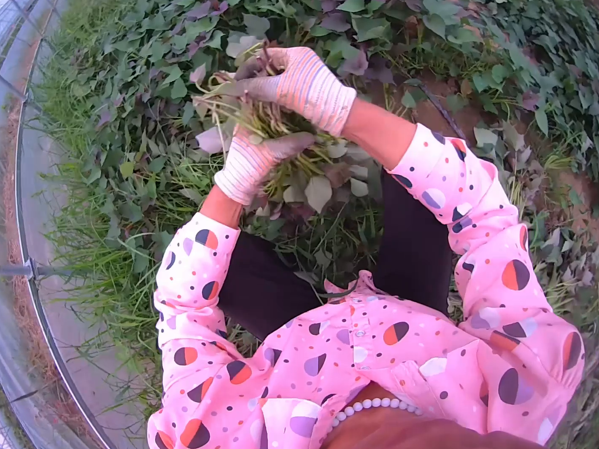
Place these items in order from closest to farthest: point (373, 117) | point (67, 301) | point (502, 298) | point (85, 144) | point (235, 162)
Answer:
point (502, 298), point (373, 117), point (235, 162), point (67, 301), point (85, 144)

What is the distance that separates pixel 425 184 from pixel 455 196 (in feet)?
0.125

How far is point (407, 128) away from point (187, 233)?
304 mm

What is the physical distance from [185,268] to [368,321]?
0.811ft

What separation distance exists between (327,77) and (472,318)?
282 mm

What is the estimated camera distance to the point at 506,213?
22.6 cm

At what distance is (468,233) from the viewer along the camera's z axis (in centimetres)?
25.8

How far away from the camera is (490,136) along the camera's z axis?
64.4 cm

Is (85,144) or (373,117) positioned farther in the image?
(85,144)

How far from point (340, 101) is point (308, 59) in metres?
0.058

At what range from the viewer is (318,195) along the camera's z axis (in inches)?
17.55

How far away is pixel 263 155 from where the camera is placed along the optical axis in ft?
0.971

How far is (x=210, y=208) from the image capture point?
0.322 m

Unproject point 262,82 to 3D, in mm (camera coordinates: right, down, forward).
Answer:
(-36, -144, 233)

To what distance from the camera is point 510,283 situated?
0.591ft

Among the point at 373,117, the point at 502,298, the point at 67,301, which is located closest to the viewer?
the point at 502,298

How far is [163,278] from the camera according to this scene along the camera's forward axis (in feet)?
1.074

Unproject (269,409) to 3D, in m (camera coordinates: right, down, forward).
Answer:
(-0.022, 0.152, 0.172)

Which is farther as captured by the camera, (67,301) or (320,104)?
(67,301)

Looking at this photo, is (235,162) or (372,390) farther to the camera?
(235,162)

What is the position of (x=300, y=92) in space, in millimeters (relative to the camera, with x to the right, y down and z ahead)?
(3, -131, 234)

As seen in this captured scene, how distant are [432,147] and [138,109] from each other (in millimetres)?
870

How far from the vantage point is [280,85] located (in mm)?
232
